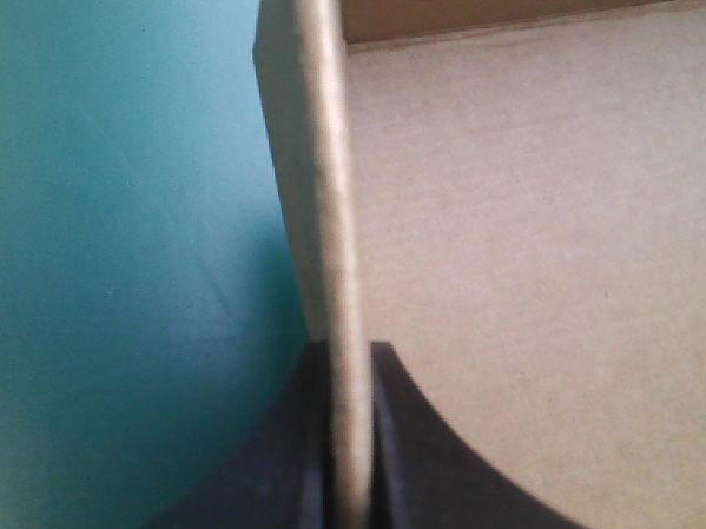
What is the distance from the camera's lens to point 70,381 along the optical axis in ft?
0.714

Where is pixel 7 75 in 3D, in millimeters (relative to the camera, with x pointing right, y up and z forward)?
(-140, 76, 232)

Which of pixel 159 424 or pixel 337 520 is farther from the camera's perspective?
pixel 159 424

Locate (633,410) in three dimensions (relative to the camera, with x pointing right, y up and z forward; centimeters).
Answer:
(7.6, -3.9, 16.3)

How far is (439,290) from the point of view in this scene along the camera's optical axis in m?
0.157

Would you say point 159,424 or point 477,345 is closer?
point 477,345

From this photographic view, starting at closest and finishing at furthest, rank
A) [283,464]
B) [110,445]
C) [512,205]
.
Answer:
1. [283,464]
2. [512,205]
3. [110,445]

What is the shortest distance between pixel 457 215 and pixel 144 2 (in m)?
0.183

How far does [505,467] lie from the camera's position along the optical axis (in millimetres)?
164

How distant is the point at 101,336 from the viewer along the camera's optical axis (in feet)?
0.730

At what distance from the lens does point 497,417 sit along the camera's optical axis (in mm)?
162

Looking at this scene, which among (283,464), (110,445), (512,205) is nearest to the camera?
(283,464)

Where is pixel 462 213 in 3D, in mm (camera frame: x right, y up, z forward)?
(29, 14, 156)

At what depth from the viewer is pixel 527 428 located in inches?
6.37

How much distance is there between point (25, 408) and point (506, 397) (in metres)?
0.168

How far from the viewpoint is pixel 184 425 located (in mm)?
223

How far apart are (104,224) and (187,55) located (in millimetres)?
80

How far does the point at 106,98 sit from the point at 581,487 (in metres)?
0.222

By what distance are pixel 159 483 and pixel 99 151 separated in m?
0.131

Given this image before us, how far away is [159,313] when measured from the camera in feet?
0.746

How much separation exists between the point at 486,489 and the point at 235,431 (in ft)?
0.564

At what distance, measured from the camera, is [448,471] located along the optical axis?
0.074 metres

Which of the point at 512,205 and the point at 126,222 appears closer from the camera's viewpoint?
the point at 512,205
